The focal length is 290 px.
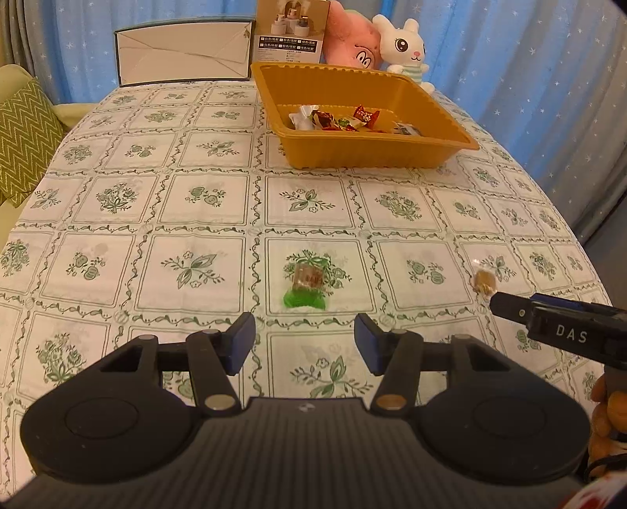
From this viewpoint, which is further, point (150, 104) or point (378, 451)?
point (150, 104)

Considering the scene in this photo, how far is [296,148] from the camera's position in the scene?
0.940ft

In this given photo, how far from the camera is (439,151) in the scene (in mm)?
329

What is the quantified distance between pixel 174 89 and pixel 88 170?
10.08 inches

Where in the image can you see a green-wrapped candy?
[306, 283]

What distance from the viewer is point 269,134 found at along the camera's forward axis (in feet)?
1.188

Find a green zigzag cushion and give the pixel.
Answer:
[28, 137]

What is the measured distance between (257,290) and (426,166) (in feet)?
0.940

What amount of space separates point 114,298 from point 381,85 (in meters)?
0.479

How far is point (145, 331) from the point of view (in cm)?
18.0

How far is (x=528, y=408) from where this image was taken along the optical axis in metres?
0.046

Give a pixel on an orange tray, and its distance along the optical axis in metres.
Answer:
(376, 150), 0.310 metres

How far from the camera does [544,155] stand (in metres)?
0.822

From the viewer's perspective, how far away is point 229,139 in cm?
34.5

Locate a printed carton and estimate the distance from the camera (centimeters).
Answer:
[292,29], 43.8 centimeters

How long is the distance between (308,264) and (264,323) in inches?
2.54

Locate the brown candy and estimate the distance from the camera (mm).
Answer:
(485, 280), 244 mm

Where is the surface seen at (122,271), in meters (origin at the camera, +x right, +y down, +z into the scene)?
(-0.151, 0.019, 0.206)

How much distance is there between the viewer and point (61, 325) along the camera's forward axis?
0.163 meters

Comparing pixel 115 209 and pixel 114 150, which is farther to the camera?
pixel 114 150

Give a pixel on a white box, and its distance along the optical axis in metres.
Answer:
(183, 53), 0.424 metres

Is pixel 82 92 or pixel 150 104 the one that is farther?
pixel 82 92

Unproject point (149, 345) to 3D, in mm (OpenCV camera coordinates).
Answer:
(-50, 32, 81)
